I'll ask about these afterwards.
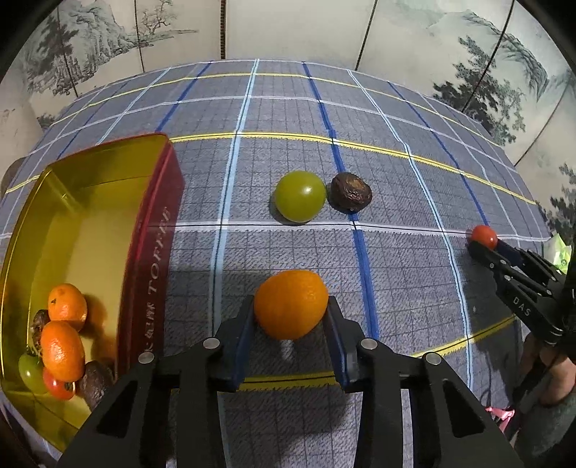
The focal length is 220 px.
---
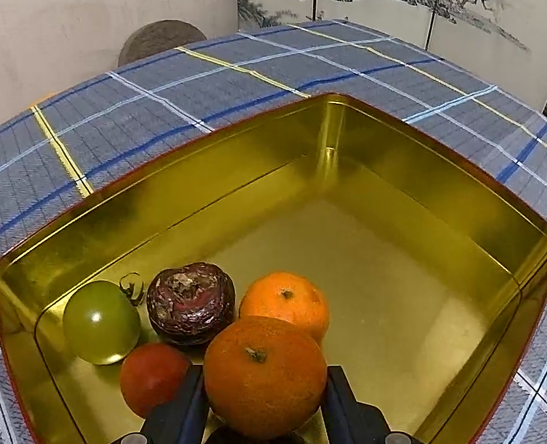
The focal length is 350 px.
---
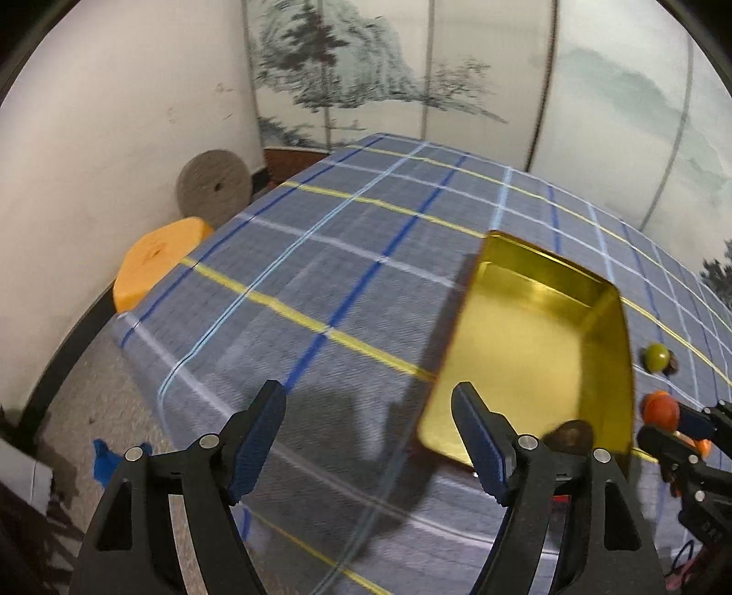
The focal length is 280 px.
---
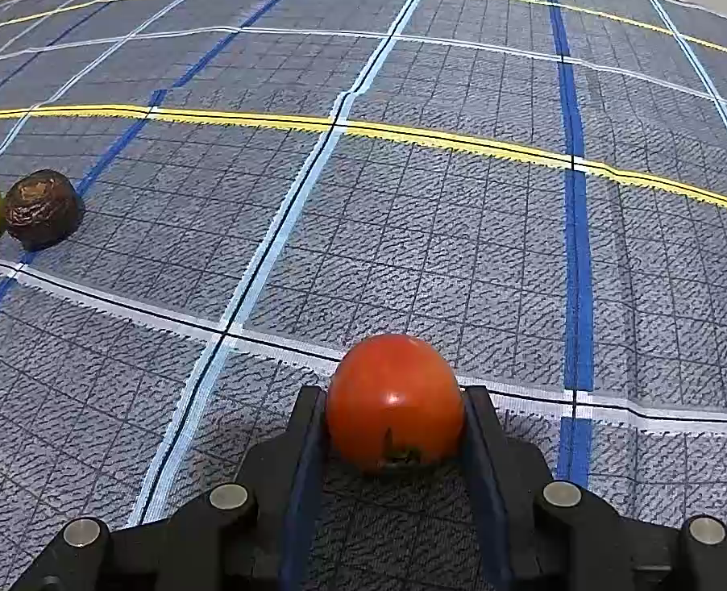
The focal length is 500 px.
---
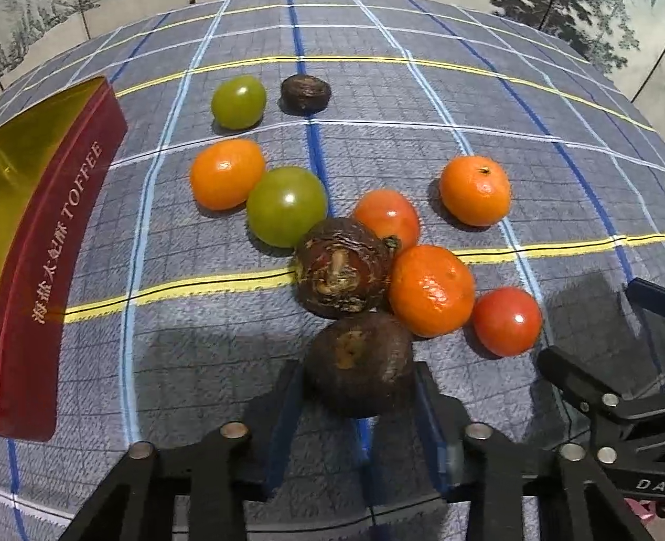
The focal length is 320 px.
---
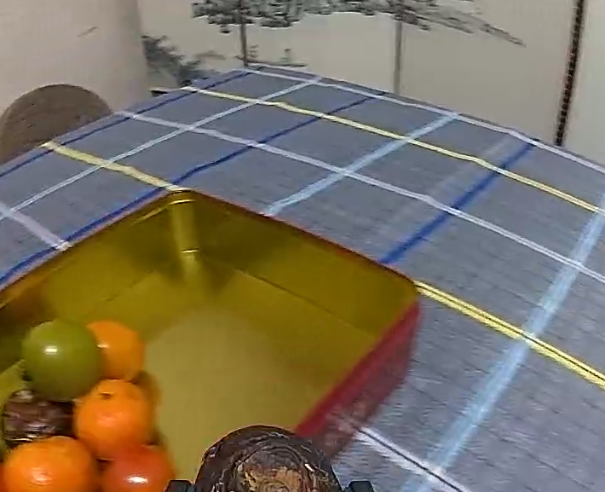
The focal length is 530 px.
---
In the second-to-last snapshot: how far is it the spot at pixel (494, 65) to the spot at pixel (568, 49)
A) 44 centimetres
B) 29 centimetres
A) 44 centimetres
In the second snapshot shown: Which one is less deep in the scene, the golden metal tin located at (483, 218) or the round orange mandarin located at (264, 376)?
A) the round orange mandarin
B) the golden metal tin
A) the round orange mandarin
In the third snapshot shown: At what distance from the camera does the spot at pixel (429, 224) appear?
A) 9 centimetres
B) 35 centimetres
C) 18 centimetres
B) 35 centimetres
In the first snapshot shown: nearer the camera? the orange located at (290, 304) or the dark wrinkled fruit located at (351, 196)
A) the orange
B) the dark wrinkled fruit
A) the orange
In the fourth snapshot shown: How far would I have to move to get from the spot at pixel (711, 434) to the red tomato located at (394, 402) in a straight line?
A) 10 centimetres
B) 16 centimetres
A) 10 centimetres
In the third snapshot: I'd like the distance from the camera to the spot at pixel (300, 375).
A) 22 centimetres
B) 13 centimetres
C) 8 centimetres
A) 22 centimetres
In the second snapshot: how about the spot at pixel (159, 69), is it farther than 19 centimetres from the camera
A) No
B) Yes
B) Yes
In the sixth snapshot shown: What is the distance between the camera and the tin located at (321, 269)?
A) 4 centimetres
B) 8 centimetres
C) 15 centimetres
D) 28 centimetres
D) 28 centimetres
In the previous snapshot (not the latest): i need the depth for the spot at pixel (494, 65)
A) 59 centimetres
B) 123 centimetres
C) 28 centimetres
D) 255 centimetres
C) 28 centimetres
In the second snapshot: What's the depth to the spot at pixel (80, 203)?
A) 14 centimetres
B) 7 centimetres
A) 14 centimetres
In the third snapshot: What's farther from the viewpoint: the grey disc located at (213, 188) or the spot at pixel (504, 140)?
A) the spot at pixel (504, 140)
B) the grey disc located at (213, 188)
B) the grey disc located at (213, 188)
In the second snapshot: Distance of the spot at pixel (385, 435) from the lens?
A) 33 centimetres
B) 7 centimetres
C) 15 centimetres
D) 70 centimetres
B) 7 centimetres
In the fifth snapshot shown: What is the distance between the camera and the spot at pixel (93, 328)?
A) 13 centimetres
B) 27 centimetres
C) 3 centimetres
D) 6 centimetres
A) 13 centimetres
